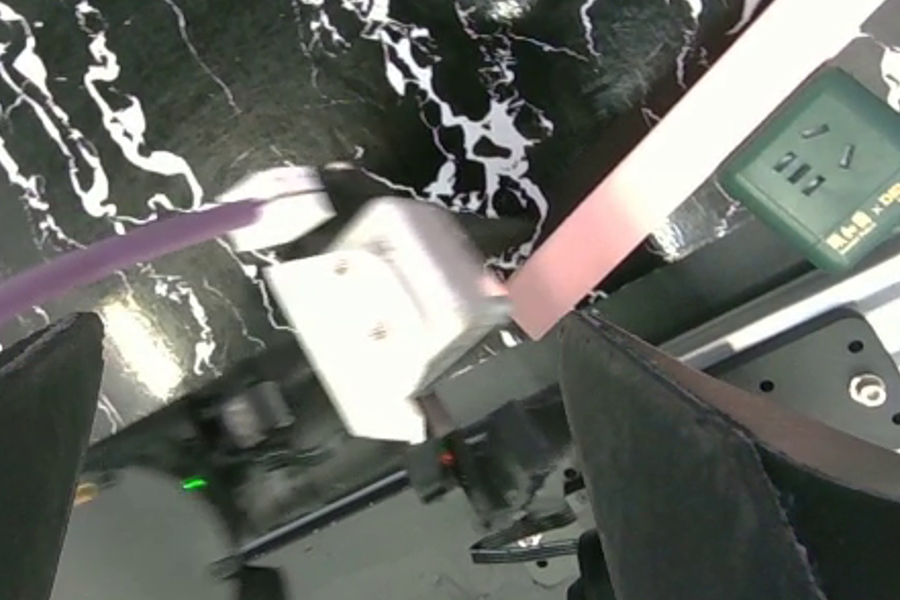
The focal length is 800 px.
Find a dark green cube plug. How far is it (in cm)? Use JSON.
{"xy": [839, 172], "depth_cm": 28.2}
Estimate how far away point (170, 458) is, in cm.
21.3
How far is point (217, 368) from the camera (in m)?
0.44
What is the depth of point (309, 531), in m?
0.46
